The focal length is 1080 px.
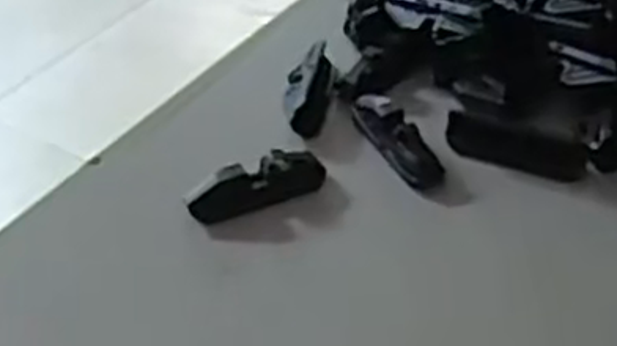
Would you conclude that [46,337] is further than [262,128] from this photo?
No

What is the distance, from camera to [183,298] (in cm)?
50.2

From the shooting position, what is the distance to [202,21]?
5.998ft

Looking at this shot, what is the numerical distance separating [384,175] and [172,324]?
14.2 centimetres

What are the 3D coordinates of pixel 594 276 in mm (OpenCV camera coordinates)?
(131, 47, 502)

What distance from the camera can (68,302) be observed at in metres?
0.49

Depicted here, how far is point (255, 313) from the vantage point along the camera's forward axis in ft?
1.63

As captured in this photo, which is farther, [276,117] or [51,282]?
[276,117]

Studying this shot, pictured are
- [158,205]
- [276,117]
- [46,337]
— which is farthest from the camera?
[276,117]

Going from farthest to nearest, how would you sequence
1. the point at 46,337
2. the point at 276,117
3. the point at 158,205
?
the point at 276,117
the point at 158,205
the point at 46,337

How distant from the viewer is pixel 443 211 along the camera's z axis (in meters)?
0.54

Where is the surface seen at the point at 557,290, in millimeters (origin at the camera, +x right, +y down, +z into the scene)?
(114, 54, 500)

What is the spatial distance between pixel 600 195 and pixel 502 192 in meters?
0.05

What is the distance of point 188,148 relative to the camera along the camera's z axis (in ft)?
1.90

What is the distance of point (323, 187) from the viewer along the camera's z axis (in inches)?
22.07

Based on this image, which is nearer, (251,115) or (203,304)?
(203,304)

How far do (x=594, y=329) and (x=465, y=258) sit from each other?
0.07 meters

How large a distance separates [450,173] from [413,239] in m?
0.05

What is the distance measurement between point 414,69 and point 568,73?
9.0 centimetres

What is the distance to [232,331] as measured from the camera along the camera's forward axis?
49.1cm

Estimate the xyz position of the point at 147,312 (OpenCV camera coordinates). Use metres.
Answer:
(-0.075, 0.064, 0.495)

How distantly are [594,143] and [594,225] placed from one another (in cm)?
4.9

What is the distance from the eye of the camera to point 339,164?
0.57 metres
